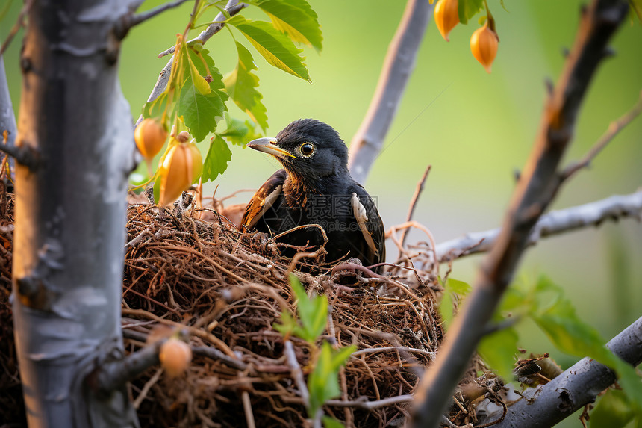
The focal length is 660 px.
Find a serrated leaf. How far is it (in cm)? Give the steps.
Location: (246, 87)
Edges: (237, 42), (263, 131)
Size in pixels = sqrt((263 - 237)**2 + (131 - 42)**2) = 93 px
Actual size ~ 6.2 cm
Distance from the camera = focal length * actual size / size in pixels = 660 * 6.2 / 93 = 44.0 cm
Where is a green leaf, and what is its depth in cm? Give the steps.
Location: (194, 98)
Edges: (196, 52), (204, 139)
Size in pixels = sqrt((204 - 196)**2 + (139 - 52)**2) = 87 px
Actual size ~ 5.0 cm
Distance from the camera = focal length * actual size / size in pixels = 660 * 5.0 / 87 = 37.9 cm
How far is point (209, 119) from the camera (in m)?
0.383
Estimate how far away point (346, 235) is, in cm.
51.7
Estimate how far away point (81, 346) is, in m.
0.279
